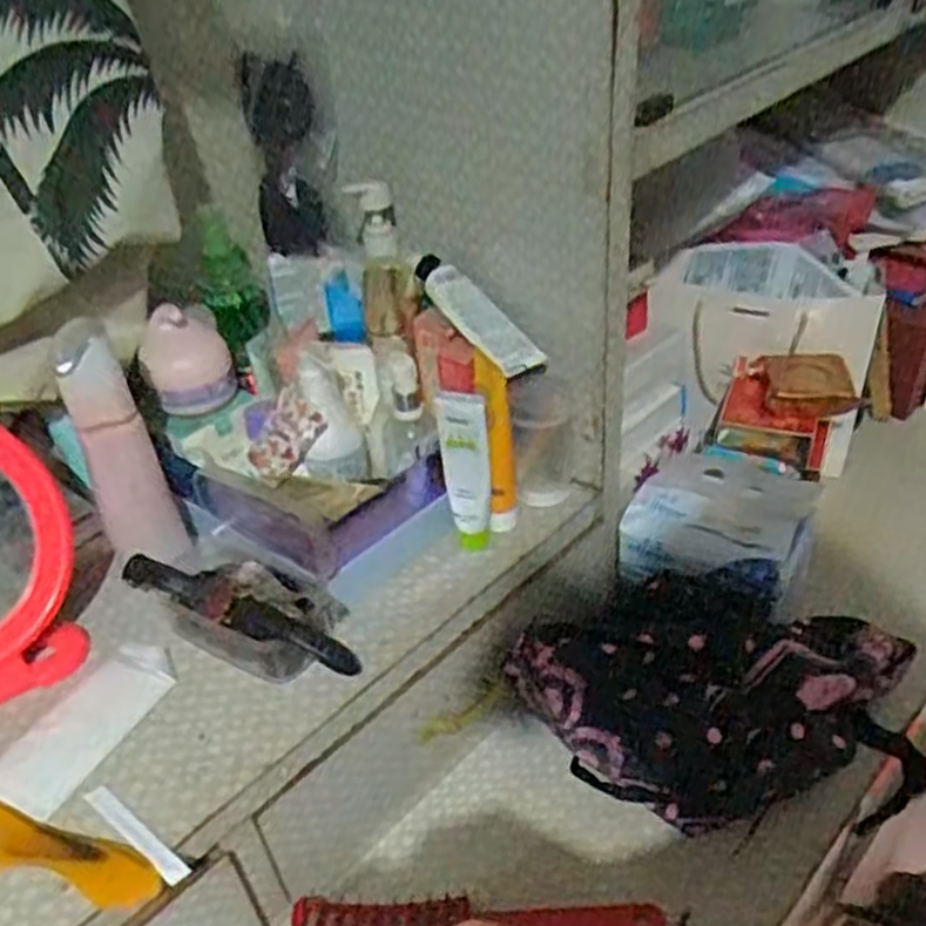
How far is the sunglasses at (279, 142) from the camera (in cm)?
70.2
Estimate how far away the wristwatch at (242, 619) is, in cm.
63.5
